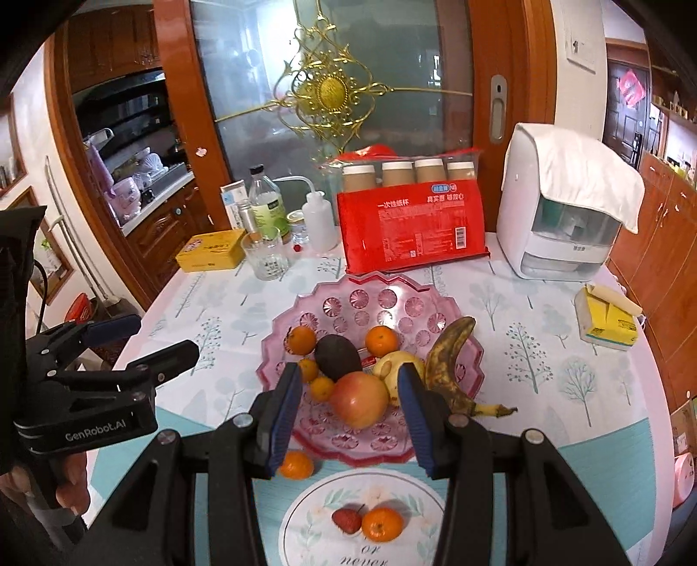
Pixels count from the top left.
Q1. How far does the yellow tin @ x=211, y=250 lie from the point of view of this shot? (Unit: inches) Roughly is fine.
A1. 22

Q2. How far away from the viewer does the spotted banana @ x=448, y=361 sit? (Unit: inches) Roughly is fine.
A2. 11

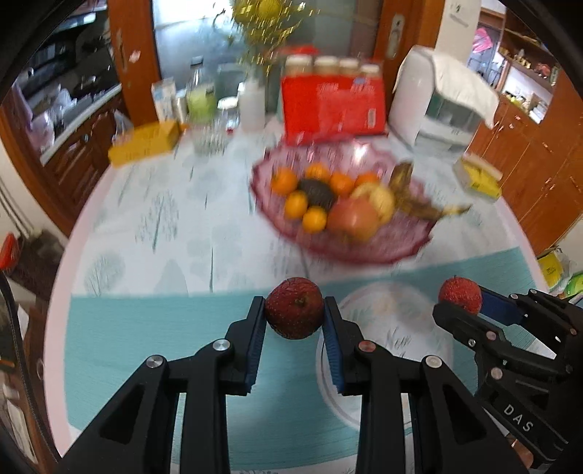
Q3. How far does the dark red bumpy fruit @ x=294, y=308 lie from the point of view of this shot? (Unit: inches) Roughly is fine.
A3. 4

Q4. How far away from the viewer does the teal placemat @ x=146, y=350 sit? (Unit: inches) Roughly is fine.
A4. 9

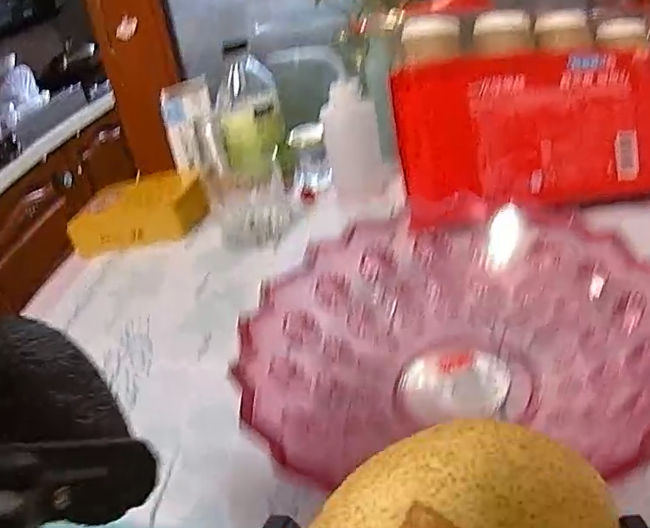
Q5. How far does the red package @ x=532, y=134 lie from the point of view of this shot? (Unit: inches) Roughly is fine.
A5. 18

Q6. How far away from the viewer does the yellow box @ x=138, y=212 sit? (Unit: inches) Roughly is fine.
A6. 24

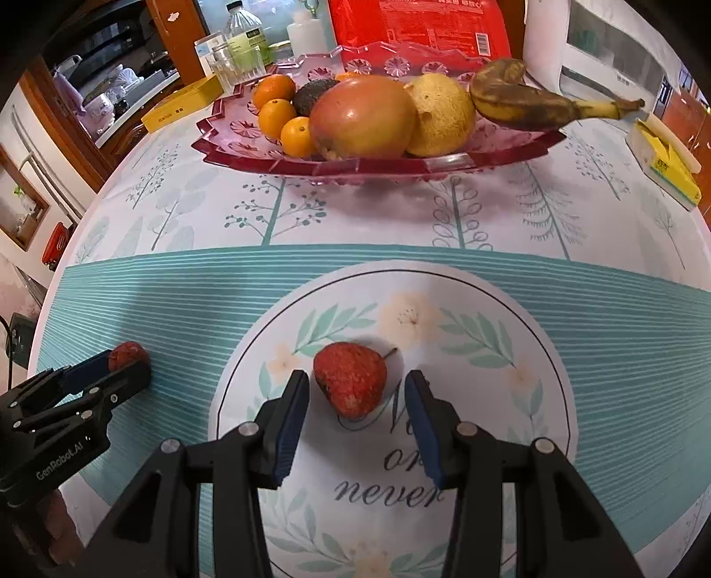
Q7. How far does point x=541, y=182 lie from the point of view of this shot? (Unit: inches) Roughly is fine.
A7. 7

Q8. How far away from the viewer does the tablecloth @ x=510, y=321 sit? (Unit: inches) Roughly is fine.
A8. 5

